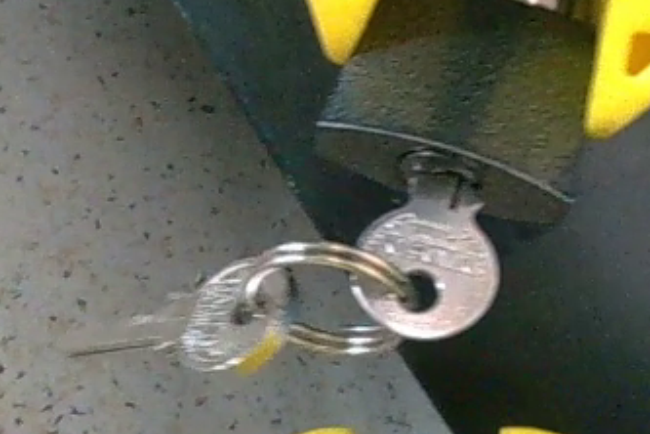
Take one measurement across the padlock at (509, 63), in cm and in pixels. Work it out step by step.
Real size ≈ 2.9 cm
Opposite edges: (368, 25), (588, 85)
Size in the image = sqrt((588 - 368)^2 + (85 - 25)^2) = 228 px
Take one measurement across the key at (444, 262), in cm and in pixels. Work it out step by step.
Real size ≈ 1.7 cm
Opposite edges: (377, 220), (495, 294)
Size in the image = sqrt((495 - 377)^2 + (294 - 220)^2) = 139 px
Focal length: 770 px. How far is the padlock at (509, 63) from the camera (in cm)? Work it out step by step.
Distance = focal length * real size / size in the image = 770 * 2.9 / 228 = 9.8 cm
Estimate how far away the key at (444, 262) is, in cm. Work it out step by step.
Distance = focal length * real size / size in the image = 770 * 1.7 / 139 = 9.4 cm
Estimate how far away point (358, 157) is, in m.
0.10
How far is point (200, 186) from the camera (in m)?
0.25
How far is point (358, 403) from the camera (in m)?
0.26
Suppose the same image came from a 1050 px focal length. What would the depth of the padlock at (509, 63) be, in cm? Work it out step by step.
Distance = focal length * real size / size in the image = 1050 * 2.9 / 228 = 13.4 cm
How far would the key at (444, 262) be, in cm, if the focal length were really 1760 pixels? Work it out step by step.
Distance = focal length * real size / size in the image = 1760 * 1.7 / 139 = 21.5 cm
